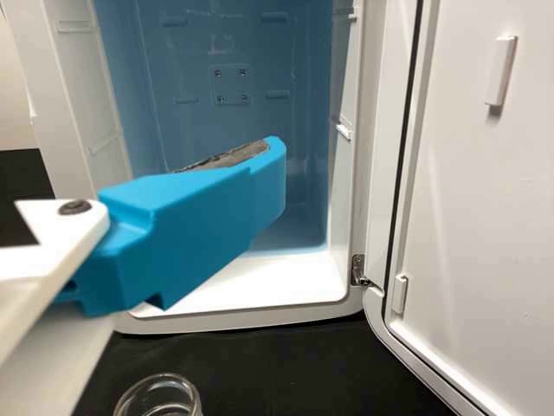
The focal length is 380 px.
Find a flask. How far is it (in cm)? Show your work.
Position in the image: (161, 396)
Edge pixels: (123, 394), (198, 394)
Apparent size = 198 - 123 = 75 px
Real size ≈ 5.6 cm
Distance from the camera = focal length * real size / apparent size = 380 * 5.6 / 75 = 28.4 cm
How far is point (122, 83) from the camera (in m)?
0.346
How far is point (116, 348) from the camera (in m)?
0.351
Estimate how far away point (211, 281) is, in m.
0.393
